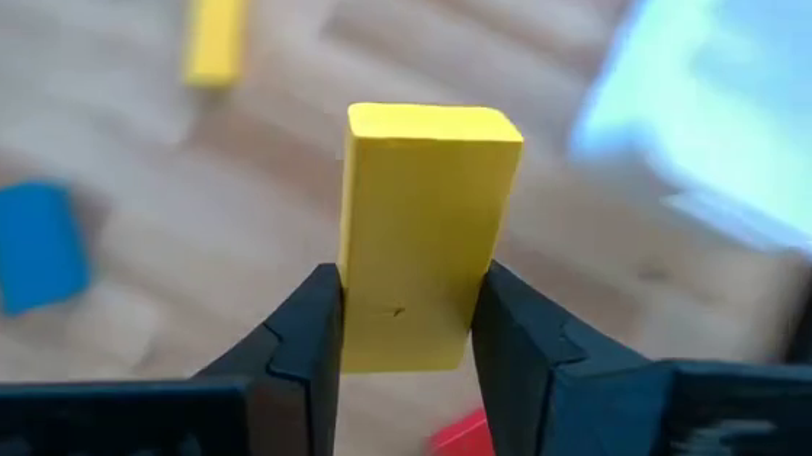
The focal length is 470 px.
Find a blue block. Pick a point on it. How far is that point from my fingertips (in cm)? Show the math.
Where the fingertips would meet: at (399, 282), depth: about 10.9 cm
Blue block: at (35, 256), depth: about 23.8 cm
Forward = object depth - fingertip depth = 23.8 - 10.9 = 12.9 cm
Right of the fingertips: about -17.3 cm
Down from the fingertips: about 0.9 cm
Straight-line distance = sqrt(forward^2 + right^2 + down^2) = sqrt(12.9^2 + (-17.3)^2 + 0.9^2) = 21.6 cm
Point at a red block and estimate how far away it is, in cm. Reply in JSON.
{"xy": [461, 442], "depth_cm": 26.8}
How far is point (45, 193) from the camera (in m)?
0.238
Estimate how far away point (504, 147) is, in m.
0.078
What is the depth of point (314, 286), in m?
0.091
